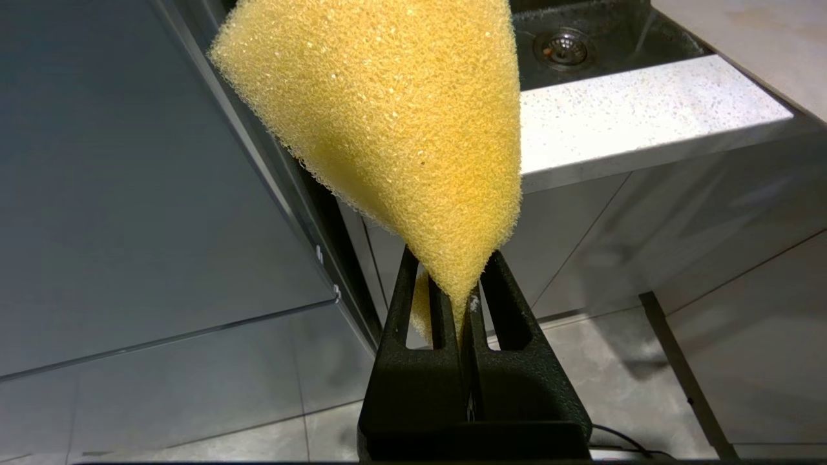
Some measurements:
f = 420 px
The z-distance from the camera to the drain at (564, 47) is 76.3 centimeters.
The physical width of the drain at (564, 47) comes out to 10.9 centimeters.
